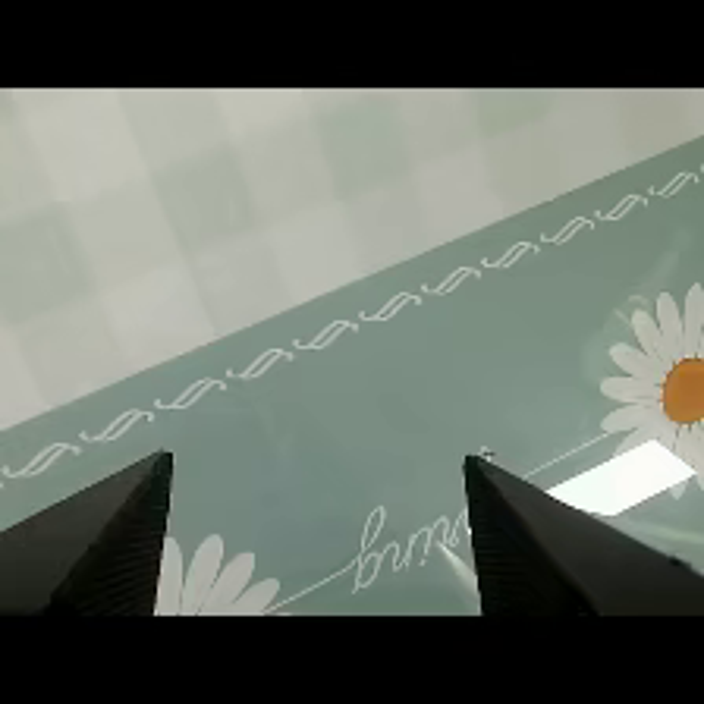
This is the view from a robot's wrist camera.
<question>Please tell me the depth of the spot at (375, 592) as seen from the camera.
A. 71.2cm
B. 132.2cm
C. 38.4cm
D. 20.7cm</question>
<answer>C</answer>
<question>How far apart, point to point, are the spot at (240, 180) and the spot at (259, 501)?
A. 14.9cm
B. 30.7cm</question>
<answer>A</answer>
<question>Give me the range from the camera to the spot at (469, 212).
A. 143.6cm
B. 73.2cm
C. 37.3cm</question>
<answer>C</answer>
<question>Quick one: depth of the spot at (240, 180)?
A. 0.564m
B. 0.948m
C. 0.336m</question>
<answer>C</answer>
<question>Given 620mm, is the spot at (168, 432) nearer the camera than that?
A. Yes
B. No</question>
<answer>A</answer>
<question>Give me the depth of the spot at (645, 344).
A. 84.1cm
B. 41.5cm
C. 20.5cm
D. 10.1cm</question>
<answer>B</answer>
